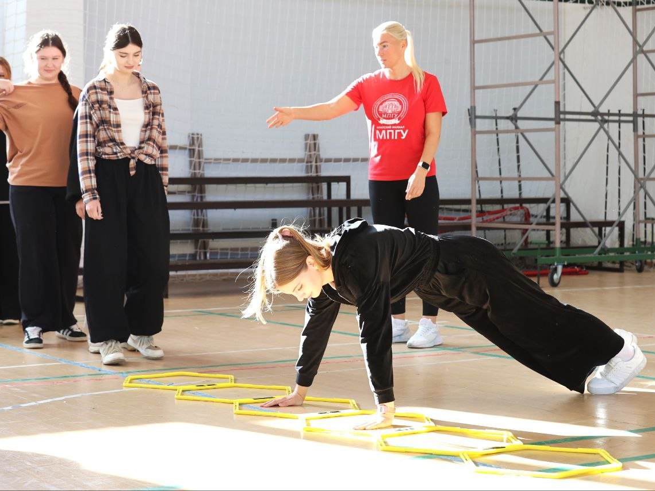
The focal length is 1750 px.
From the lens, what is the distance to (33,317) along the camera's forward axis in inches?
329

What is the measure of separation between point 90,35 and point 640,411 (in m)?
9.11

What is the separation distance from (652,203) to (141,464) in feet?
38.8

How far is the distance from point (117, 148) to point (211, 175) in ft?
28.6

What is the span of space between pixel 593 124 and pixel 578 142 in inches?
14.3

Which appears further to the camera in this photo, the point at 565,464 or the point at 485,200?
the point at 485,200

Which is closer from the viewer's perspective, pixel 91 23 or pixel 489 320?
pixel 489 320

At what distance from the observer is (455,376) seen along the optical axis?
6.65m

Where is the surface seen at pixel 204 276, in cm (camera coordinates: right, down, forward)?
(-111, 28, 1579)

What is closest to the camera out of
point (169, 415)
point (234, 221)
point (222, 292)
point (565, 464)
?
point (565, 464)

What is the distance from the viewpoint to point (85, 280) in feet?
24.1

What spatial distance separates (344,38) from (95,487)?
1348cm

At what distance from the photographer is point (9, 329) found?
9.53 metres

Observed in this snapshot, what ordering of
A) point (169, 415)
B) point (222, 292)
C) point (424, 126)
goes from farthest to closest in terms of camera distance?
point (222, 292) → point (424, 126) → point (169, 415)

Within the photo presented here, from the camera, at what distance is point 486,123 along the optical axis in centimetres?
1898

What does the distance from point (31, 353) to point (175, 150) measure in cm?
763

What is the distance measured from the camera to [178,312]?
1101 cm

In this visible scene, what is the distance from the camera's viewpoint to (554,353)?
568cm

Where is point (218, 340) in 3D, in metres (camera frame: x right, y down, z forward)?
(-0.54, 0.47, 8.72)

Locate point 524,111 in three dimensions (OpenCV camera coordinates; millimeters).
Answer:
(2169, -1470, 19259)

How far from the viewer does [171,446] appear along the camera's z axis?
4668 mm

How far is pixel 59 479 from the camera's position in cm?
410

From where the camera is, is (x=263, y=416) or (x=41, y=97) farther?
(x=41, y=97)
